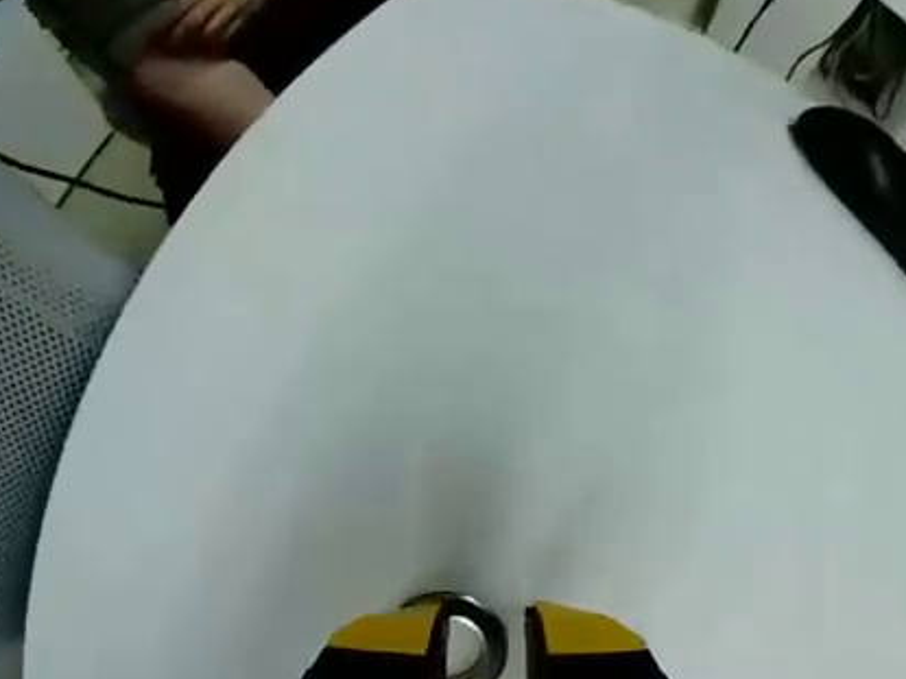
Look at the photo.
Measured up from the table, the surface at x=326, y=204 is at 0.0 cm.
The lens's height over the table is 13.8 cm.
